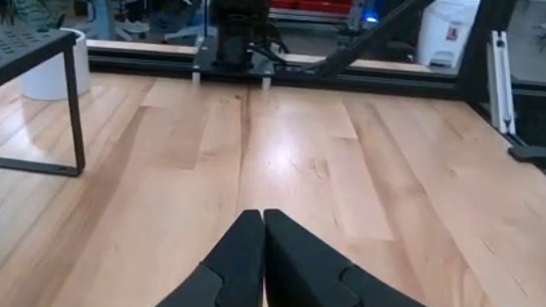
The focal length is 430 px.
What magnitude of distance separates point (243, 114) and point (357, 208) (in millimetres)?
226

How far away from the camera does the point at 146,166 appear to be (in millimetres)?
429

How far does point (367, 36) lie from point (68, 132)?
0.475 m

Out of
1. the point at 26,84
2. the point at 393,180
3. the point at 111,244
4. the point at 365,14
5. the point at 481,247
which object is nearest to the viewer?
the point at 111,244

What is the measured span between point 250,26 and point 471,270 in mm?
448

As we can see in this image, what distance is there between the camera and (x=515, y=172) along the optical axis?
1.671ft

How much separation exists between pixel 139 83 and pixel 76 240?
0.357 meters

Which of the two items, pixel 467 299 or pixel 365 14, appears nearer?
pixel 467 299

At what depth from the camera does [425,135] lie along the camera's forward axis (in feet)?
1.880

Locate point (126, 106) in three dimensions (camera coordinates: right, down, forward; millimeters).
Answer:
(-195, -63, 555)

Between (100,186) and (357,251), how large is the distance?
9.24 inches

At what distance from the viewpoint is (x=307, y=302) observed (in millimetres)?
67

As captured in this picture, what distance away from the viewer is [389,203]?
0.422m

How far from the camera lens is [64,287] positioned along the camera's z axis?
0.921ft

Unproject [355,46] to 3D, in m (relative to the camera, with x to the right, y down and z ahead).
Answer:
(0.129, -0.171, 0.707)

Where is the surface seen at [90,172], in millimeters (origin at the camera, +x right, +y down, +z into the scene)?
(-180, 19, 407)

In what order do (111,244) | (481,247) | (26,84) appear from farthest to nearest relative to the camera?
(26,84) > (481,247) > (111,244)

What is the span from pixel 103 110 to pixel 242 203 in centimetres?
25.7

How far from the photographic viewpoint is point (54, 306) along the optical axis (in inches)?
10.45

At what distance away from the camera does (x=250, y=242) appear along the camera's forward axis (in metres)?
0.084

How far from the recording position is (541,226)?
0.419m

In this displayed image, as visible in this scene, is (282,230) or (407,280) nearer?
(282,230)

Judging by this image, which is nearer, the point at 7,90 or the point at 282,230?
the point at 282,230
